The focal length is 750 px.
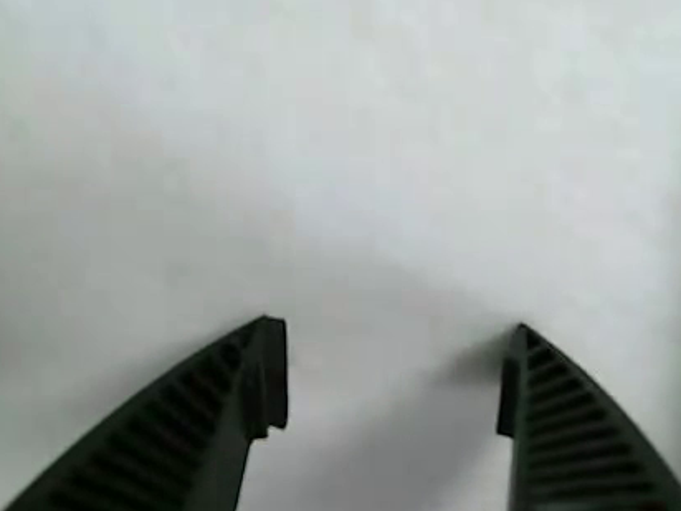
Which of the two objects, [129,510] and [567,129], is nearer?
[129,510]

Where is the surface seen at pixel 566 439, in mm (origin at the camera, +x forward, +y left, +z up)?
(100, -29, -24)

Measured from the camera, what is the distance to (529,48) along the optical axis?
123 mm

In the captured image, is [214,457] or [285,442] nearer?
[214,457]

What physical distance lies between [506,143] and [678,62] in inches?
1.18

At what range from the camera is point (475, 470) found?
16.3 centimetres

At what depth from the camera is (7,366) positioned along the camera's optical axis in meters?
0.15

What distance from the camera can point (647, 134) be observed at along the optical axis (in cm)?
13.1

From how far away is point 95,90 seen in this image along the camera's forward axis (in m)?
0.12

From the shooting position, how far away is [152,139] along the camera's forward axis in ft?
0.42

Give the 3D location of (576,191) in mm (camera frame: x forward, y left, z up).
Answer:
(135, -42, 11)

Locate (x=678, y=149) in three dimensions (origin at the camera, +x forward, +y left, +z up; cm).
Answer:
(13.2, -5.8, 1.8)

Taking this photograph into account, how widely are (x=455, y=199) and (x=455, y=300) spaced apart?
0.067ft

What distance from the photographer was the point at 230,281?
13.9cm

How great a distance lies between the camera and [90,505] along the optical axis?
0.290ft

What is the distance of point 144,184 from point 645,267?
0.09 metres

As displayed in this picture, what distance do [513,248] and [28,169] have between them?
88 millimetres

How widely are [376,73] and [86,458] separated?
2.89 inches

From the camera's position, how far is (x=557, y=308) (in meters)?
0.14

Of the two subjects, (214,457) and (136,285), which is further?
(136,285)

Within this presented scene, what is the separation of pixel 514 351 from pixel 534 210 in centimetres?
2.6
